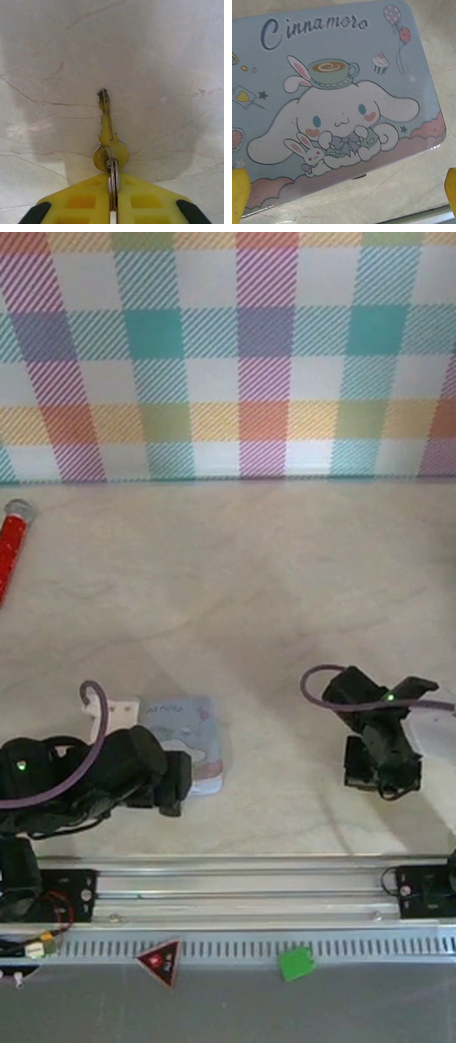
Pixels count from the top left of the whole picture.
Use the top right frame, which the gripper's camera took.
- how far left or right do the fingers have to go to be in line with the pale blue cartoon tin located at (314, 96)
- Left by 2.3 cm.
- What's the vertical misalignment between the gripper heading and the pale blue cartoon tin located at (314, 96), seen in the wrist cam?
- Up by 1.8 cm.
- would 2 cm of forward travel leave the gripper short of the pale blue cartoon tin located at (314, 96)
Return a boolean.
- True
